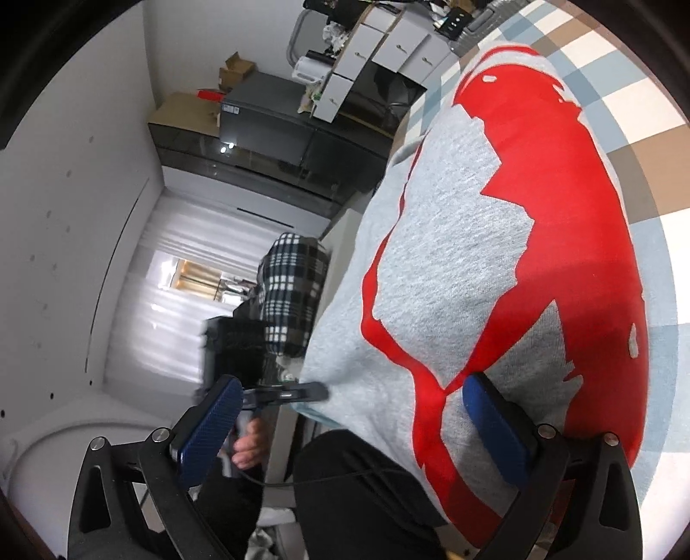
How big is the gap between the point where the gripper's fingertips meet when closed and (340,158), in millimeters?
2005

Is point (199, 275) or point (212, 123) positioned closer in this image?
point (212, 123)

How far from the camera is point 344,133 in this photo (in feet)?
5.295

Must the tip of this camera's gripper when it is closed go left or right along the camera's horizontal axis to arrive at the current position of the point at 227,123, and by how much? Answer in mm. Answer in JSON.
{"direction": "left", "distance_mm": 954}

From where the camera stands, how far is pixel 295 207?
9.491 ft

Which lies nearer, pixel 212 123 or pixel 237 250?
pixel 212 123

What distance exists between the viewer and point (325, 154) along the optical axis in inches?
70.72

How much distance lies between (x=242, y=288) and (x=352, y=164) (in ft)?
7.267

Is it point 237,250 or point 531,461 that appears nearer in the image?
point 531,461

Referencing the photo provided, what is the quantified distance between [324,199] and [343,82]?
153.5 cm

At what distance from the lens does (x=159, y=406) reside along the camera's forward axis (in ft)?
8.399

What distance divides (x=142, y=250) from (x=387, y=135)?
3.257 meters

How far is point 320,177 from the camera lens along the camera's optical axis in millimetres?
2278

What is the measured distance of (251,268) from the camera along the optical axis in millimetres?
3304

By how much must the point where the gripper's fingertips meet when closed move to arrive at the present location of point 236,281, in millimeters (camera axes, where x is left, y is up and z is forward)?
(1519, 242, 3111)

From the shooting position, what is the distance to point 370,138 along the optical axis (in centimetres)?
168.8

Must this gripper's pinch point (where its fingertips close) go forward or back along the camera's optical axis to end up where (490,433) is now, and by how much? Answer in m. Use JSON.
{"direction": "back", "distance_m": 0.049}

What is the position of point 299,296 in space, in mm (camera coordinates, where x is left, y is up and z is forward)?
(89, 1, 436)

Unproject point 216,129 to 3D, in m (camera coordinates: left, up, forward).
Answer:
(1.206, 1.490, 1.767)

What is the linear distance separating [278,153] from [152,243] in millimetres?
2278

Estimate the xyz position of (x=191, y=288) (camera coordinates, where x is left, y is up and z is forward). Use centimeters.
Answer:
(208.4, 10.9, 297.6)

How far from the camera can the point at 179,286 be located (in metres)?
2.903

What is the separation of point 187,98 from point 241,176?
43.03 inches

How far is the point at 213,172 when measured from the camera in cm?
234.6

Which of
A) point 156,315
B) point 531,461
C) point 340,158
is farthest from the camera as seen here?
point 156,315

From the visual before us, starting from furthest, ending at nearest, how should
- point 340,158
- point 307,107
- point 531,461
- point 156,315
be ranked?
point 156,315
point 340,158
point 307,107
point 531,461

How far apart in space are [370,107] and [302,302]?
1.822 metres
